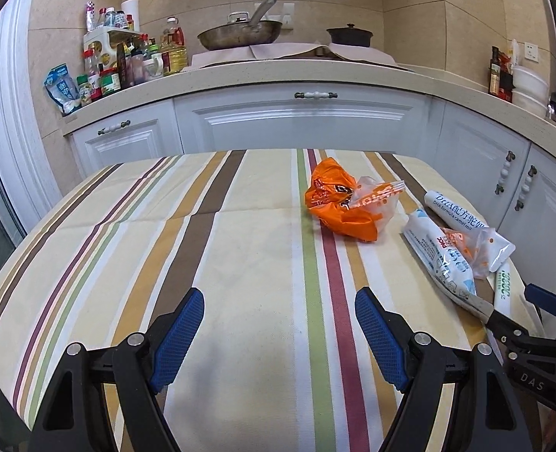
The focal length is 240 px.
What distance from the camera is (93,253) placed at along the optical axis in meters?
0.228

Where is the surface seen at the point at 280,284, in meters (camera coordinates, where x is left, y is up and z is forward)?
(-0.002, -0.048, 0.190)

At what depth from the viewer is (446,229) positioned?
189 mm

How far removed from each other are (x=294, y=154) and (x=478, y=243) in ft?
1.079

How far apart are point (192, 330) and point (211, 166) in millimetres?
339

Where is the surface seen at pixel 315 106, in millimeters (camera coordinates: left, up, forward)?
(-103, 335, 602)

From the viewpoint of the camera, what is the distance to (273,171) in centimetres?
35.9

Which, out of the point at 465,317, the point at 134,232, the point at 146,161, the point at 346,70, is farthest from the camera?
the point at 346,70

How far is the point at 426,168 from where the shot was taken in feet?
1.216

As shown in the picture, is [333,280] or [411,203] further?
[411,203]

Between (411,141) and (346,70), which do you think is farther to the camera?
(411,141)

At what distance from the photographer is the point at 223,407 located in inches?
4.42

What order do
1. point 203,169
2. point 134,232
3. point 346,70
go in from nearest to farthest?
point 134,232 → point 203,169 → point 346,70

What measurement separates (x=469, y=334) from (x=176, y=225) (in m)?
0.315

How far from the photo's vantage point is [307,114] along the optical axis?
2.014 ft

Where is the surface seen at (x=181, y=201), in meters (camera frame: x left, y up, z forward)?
(0.130, 0.033, 0.302)

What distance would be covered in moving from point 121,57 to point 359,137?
0.816m

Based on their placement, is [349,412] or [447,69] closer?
[349,412]

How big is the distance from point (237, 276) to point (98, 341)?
14.2cm

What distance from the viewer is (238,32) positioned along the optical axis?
57.6 cm

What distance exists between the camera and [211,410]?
0.110 meters

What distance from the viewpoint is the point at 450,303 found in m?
0.155

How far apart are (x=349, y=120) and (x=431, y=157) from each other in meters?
0.331
